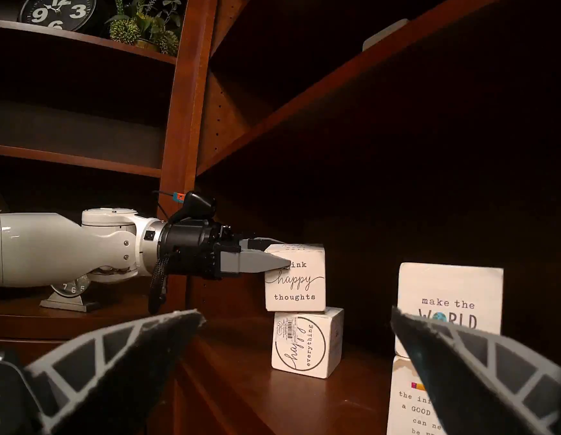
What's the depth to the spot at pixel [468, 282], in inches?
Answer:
8.4
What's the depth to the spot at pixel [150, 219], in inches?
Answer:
16.9
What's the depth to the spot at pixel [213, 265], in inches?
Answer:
14.9
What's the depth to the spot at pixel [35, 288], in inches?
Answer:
31.5
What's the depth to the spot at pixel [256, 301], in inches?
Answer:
27.7
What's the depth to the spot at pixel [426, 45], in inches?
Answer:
7.2
